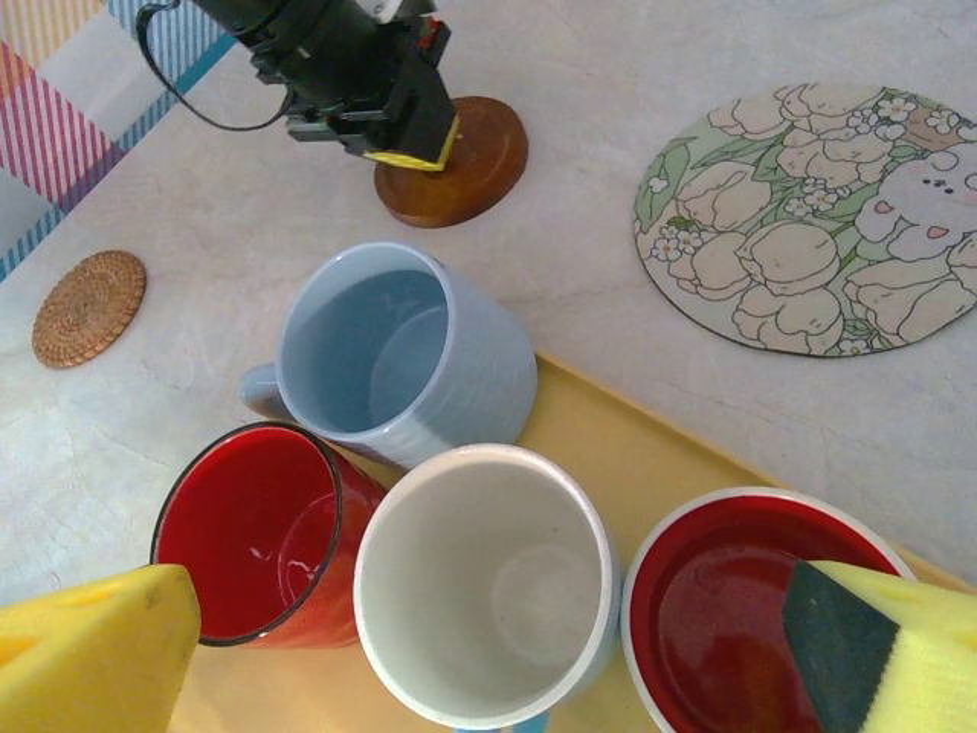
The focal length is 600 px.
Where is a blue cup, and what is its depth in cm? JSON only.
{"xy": [402, 365], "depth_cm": 33.7}
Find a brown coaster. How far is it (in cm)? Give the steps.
Position in the image: (93, 304)
Edge pixels: (38, 359), (138, 260)
Size in the image = √((138 - 38)² + (359 - 260)²) = 141 px
Actual size ≈ 10.8 cm
Depth = focal length · actual size / size in the image = 600 · 10.8 / 141 = 46.0 cm
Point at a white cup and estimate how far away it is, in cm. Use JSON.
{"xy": [486, 587], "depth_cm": 26.7}
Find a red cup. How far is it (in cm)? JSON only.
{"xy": [266, 515], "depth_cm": 29.7}
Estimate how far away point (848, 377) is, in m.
0.274
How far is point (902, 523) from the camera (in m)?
0.242
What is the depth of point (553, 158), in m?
0.391
